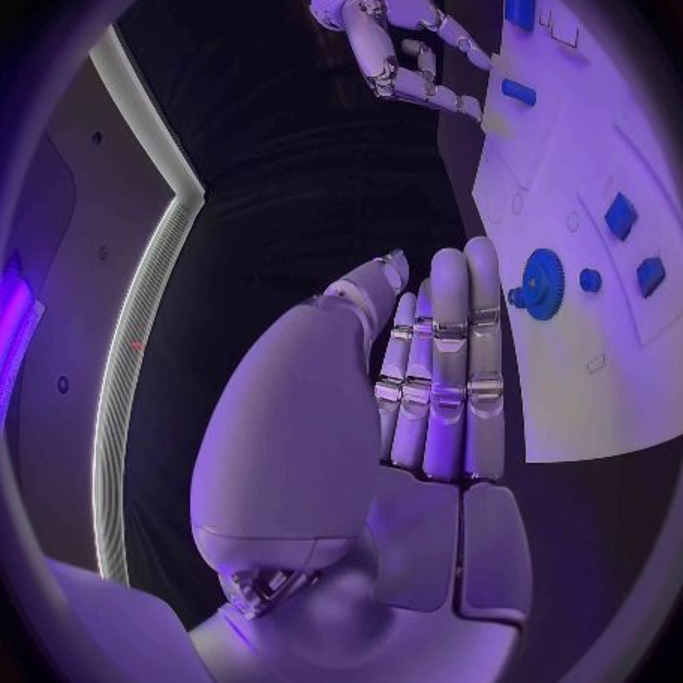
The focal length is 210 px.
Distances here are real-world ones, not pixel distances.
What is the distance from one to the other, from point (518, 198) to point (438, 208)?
667mm

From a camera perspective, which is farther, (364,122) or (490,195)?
(364,122)

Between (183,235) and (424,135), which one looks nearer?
(424,135)

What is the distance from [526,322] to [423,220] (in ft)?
2.215

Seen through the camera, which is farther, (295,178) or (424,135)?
(295,178)

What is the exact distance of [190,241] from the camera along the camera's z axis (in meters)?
1.133

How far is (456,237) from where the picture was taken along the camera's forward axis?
689mm

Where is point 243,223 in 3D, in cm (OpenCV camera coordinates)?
(-55.7, -53.0, 101.2)

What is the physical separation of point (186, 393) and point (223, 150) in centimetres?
128.9

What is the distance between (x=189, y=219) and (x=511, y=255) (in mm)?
1787

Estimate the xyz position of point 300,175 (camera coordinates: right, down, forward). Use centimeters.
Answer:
(-23.3, -73.0, 97.9)

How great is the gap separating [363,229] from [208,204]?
4.022 feet

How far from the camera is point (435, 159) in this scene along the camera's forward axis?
79.1 centimetres

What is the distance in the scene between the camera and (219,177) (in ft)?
3.942

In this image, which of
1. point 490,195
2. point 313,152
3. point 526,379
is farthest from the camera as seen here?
point 313,152

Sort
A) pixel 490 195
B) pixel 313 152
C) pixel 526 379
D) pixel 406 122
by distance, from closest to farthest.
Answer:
pixel 526 379
pixel 490 195
pixel 406 122
pixel 313 152

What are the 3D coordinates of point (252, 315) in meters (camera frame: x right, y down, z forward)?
(-0.382, -0.090, 0.829)

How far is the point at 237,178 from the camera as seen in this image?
1.171m

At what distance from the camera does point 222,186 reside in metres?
1.220

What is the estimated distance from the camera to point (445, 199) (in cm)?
74.2

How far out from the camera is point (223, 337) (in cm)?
84.1

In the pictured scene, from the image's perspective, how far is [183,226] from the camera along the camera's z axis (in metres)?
1.147

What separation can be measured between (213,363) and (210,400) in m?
0.135
